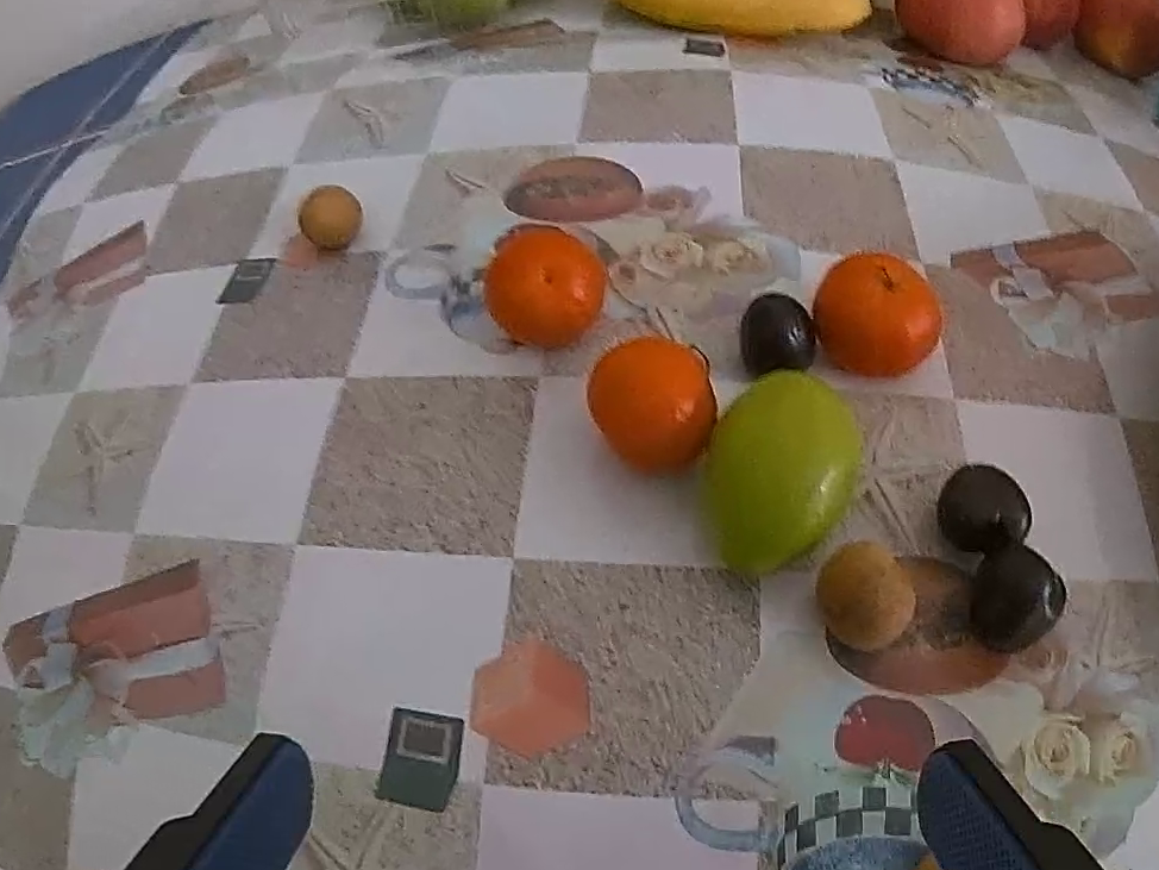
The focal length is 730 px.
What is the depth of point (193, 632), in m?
0.19
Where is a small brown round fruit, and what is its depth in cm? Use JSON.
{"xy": [864, 593], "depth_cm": 16.7}
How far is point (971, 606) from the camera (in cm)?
17.3
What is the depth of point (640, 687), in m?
0.18
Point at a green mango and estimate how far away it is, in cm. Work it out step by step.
Location: (784, 448)
Endpoints: (720, 417), (830, 528)
Apparent size = sqrt((830 - 720)^2 + (528 - 417)^2) = 156 px
True size: about 3.8 cm
Distance = focal length * true size / apparent size = 730 * 3.8 / 156 = 17.8 cm
